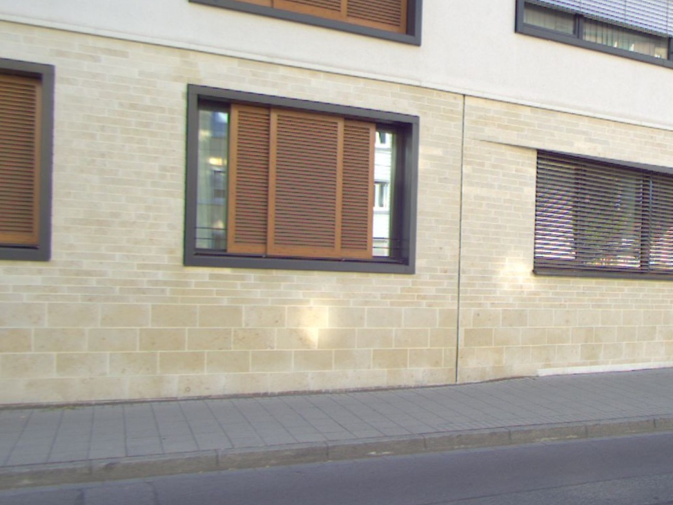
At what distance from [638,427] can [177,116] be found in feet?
21.2

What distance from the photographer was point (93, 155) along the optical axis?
26.7 feet

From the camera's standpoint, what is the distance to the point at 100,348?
810cm

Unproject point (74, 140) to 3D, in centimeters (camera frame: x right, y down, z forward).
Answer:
(-288, -118, 808)

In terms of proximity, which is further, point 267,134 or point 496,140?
point 496,140

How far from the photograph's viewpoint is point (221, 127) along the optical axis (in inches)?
366

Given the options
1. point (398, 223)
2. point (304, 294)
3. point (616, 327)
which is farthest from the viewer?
point (616, 327)

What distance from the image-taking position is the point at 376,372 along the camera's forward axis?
9.12 m

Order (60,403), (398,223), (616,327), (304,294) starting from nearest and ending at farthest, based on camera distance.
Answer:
(60,403) < (304,294) < (398,223) < (616,327)

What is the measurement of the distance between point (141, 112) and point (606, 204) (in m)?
7.33

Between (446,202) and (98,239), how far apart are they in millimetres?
4486

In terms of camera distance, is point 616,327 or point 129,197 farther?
point 616,327

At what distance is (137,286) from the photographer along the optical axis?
8.26 metres

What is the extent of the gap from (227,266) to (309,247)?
1.12 m

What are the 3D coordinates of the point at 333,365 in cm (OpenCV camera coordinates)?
(-3, 142, 894)

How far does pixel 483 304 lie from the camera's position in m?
9.71

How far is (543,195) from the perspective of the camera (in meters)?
10.6

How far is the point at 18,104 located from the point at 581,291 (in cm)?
815

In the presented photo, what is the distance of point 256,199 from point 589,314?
570cm

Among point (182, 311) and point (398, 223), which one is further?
point (398, 223)

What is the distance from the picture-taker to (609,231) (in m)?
11.0

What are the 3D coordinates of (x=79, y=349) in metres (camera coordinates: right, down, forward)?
(-2.87, 1.06, 8.06)

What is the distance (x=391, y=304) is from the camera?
9214 mm
